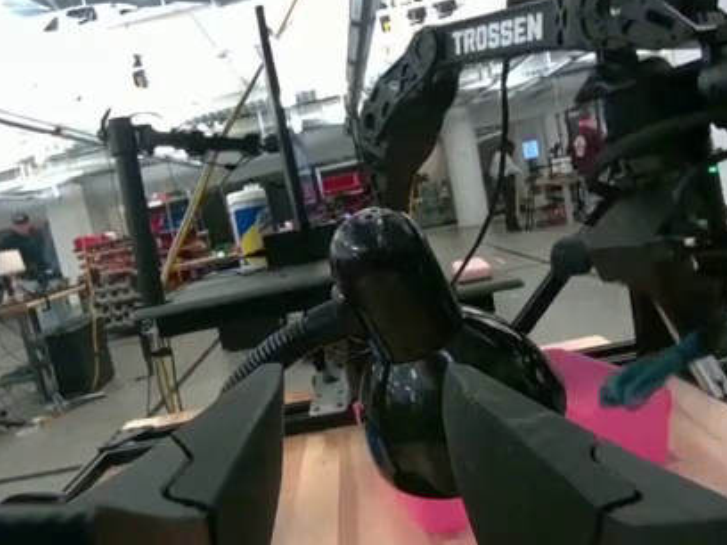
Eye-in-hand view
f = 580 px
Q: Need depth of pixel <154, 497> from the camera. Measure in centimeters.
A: 5.7 centimeters
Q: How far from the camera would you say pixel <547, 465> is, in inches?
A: 2.7 inches
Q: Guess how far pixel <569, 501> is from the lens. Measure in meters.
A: 0.065 meters
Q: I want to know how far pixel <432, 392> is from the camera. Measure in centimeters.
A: 26.0 centimeters
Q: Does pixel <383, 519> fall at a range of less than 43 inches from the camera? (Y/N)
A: Y
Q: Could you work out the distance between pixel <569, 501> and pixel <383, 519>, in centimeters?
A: 57.3 centimeters
